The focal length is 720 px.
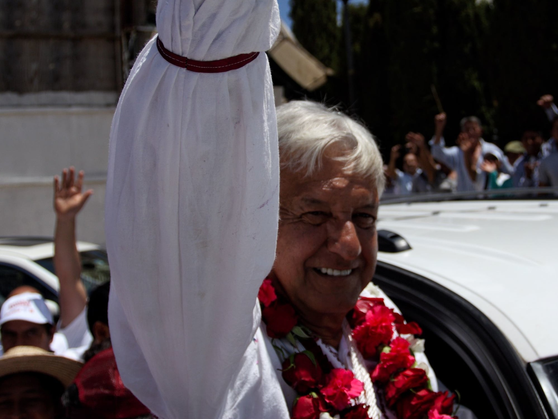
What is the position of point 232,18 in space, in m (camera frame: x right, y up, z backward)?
(-0.06, 0.27, -1.00)

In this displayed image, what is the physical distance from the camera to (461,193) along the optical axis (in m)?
3.68

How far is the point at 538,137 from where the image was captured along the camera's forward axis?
30.1ft

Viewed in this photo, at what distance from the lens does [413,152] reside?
9.09m

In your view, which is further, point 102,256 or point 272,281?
point 102,256

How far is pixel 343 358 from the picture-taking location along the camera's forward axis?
181 cm

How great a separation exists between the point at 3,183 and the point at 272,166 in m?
9.30

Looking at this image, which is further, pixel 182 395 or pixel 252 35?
pixel 182 395

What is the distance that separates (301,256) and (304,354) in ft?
0.74

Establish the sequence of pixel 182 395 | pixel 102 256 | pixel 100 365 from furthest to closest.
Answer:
pixel 102 256
pixel 100 365
pixel 182 395

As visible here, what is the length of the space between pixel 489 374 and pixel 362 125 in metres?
0.78

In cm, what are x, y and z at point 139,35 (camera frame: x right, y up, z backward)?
(-184, 234, -982)

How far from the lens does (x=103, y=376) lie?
2.31 metres

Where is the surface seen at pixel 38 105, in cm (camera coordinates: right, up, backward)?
(-311, 138, -981)

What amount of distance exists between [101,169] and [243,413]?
8.80m

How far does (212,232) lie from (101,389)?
1.34 m

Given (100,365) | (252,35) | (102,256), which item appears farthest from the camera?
(102,256)

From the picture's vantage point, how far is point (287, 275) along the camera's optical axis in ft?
5.72

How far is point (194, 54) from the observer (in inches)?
40.1

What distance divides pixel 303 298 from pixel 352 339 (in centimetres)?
22

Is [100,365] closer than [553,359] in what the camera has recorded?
No

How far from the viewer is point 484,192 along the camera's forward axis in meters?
3.63

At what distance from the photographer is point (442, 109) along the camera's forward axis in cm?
1745
